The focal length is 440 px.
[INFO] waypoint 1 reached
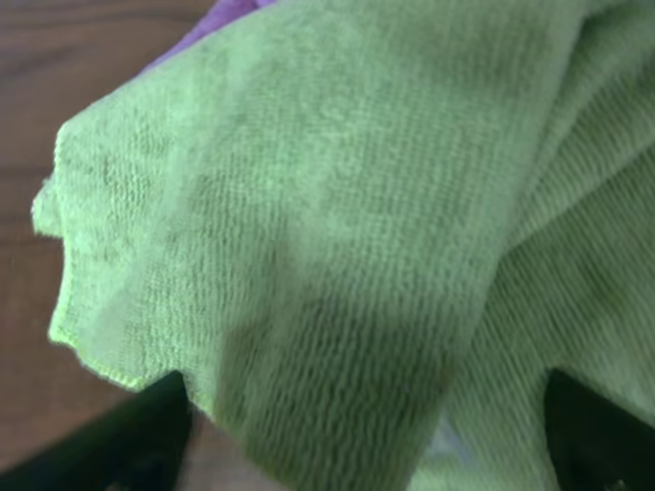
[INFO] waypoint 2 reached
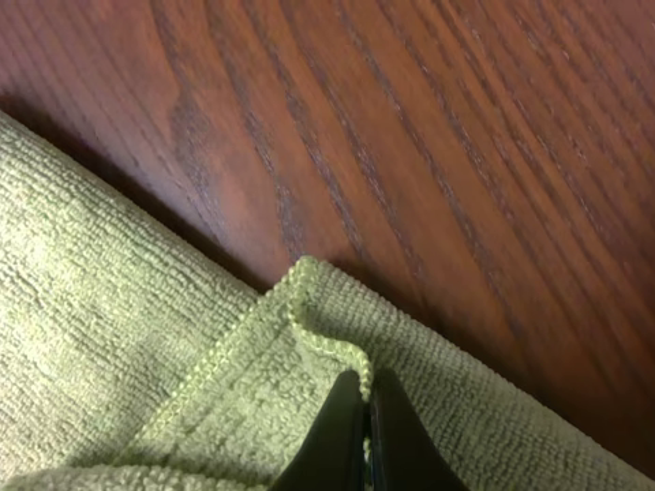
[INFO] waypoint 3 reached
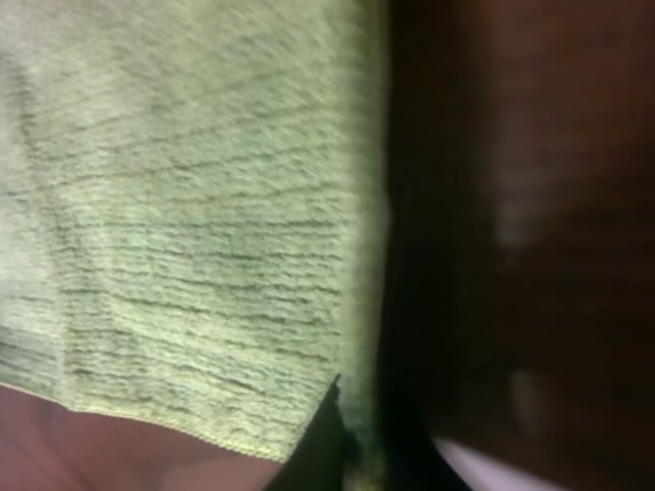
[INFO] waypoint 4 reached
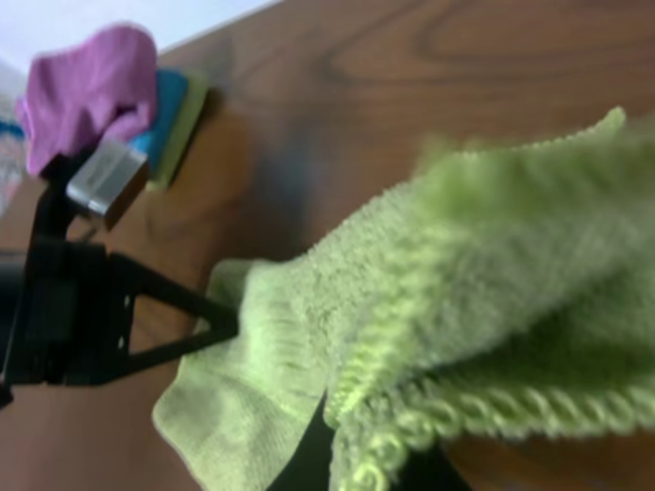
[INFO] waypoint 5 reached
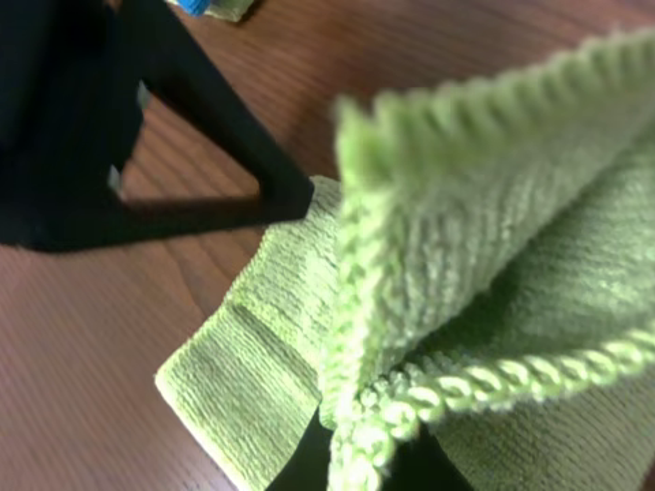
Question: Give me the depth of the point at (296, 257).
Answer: ~19.0 centimetres

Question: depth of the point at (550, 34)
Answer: ~18.9 centimetres

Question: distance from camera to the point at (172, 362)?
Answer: ~19.0 centimetres

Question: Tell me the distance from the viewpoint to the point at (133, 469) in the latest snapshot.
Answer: ~19.5 centimetres

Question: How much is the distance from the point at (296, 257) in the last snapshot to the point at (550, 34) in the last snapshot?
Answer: ~15.0 centimetres

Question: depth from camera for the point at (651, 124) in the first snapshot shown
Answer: ~9.5 centimetres

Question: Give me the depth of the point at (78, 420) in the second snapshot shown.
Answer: ~11.9 centimetres

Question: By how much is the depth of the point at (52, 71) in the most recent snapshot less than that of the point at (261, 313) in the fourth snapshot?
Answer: 15.6 centimetres

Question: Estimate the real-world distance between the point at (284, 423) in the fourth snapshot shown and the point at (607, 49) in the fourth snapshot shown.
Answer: ~23.3 centimetres

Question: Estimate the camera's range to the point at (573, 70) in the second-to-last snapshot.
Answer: ~19.8 centimetres

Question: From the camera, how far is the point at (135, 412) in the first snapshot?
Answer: ~7.6 centimetres

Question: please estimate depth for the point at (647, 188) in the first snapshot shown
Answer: ~10.3 centimetres

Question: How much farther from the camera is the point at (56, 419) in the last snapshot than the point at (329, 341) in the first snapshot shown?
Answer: 14.0 centimetres

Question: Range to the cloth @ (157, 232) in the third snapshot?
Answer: ~12.5 centimetres

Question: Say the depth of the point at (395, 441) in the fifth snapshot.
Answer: ~6.3 centimetres

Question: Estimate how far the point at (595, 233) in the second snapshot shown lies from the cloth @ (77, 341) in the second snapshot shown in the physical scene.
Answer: ~14.3 centimetres

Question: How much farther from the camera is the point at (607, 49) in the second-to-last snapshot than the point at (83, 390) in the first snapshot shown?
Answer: 3.5 centimetres

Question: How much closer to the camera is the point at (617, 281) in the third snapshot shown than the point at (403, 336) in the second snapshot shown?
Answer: 4.8 centimetres

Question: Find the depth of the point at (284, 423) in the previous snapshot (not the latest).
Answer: ~22.0 centimetres

